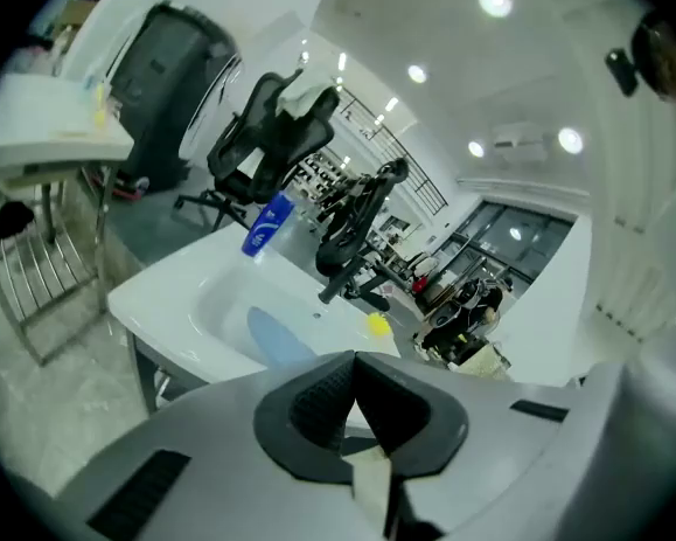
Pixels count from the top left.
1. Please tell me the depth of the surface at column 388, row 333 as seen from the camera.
25.4 inches.
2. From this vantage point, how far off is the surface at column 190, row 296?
9.8 inches.
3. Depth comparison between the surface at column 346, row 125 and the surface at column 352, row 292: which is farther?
The surface at column 346, row 125.
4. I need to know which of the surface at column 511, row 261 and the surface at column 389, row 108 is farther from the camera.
The surface at column 389, row 108.
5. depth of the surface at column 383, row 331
23.6 inches.
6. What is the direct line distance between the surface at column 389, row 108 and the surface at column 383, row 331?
260.9 inches.
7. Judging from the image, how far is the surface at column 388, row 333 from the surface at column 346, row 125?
234.3 inches.
